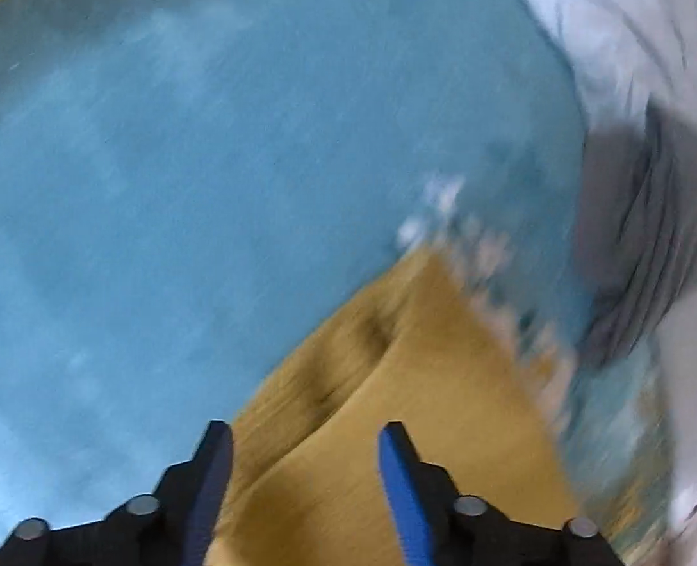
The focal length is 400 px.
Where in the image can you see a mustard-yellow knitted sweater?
(457, 399)

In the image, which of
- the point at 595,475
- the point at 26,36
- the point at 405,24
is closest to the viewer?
the point at 26,36

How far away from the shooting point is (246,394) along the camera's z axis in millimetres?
235

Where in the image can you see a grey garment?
(660, 242)

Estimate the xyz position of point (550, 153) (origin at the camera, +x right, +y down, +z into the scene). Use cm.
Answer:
(19.1, -12.2, 31.9)

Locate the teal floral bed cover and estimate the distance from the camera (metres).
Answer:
(103, 197), 0.202 metres

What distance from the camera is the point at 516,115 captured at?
306 millimetres

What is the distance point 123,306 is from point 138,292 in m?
0.013

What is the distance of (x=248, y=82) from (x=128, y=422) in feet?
0.769

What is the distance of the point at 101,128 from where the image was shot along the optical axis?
19.9cm

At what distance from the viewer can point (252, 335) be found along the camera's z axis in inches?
9.28

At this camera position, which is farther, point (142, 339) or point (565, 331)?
point (565, 331)

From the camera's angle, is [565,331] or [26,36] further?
[565,331]

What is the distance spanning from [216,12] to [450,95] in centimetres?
18.7

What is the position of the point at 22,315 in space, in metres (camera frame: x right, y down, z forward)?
(-0.202, 0.017, 0.182)

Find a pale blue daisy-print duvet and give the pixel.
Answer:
(583, 5)

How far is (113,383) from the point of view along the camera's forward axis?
204 mm

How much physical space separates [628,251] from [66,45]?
0.452 metres

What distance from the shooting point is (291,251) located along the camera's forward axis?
243mm

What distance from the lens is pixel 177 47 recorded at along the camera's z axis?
0.702 ft

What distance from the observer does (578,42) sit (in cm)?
27.0
